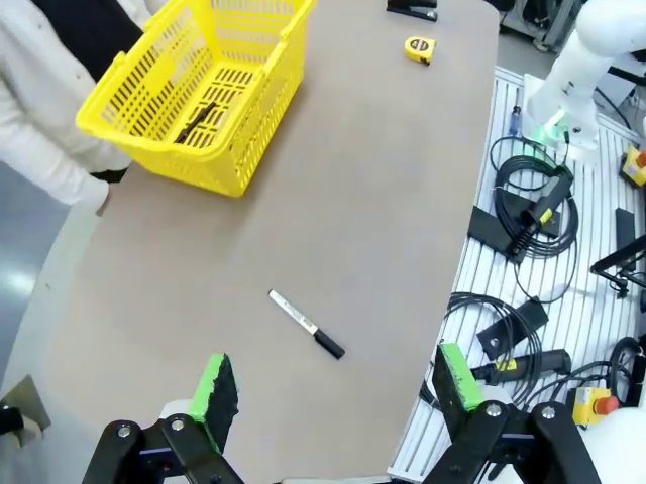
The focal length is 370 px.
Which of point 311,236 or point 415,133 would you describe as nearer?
point 311,236

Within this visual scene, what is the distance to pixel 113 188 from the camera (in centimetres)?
64.0

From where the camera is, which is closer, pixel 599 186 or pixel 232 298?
pixel 232 298

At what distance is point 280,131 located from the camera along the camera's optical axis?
0.610 m

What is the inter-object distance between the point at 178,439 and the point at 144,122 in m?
0.586

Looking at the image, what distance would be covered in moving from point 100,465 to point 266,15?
0.647 meters

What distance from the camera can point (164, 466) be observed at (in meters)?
0.088

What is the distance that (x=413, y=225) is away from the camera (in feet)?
1.782

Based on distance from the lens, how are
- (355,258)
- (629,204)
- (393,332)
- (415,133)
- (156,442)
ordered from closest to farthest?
(156,442)
(393,332)
(355,258)
(415,133)
(629,204)

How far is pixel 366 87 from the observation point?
634 mm

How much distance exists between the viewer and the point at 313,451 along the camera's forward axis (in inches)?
17.49

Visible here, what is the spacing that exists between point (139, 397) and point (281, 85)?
1.733 ft

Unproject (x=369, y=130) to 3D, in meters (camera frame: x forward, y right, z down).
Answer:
(0.602, 0.083, -0.196)

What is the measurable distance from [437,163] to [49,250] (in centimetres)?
192.2

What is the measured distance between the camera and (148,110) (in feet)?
1.776

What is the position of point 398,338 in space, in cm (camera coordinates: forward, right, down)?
(49.1, 10.7, 13.0)

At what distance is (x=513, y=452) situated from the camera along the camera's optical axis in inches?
3.43

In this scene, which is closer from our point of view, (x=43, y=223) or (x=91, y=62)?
(x=91, y=62)

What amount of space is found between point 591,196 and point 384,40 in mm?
604

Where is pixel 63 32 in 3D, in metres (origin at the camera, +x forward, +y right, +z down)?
(0.421, -0.430, -0.353)

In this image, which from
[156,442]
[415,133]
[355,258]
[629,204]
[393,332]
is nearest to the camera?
[156,442]

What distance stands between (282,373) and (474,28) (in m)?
0.820

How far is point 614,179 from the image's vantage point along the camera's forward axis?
70.9 cm
